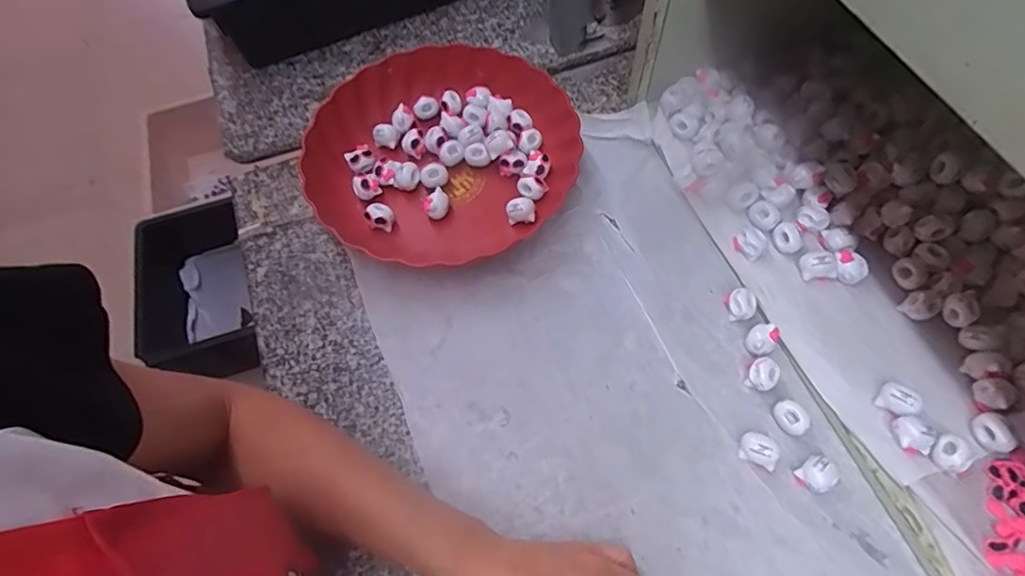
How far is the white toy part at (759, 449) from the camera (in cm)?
37.4
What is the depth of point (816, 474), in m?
0.359
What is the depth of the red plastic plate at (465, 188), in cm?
49.2
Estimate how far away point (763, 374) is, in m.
0.390
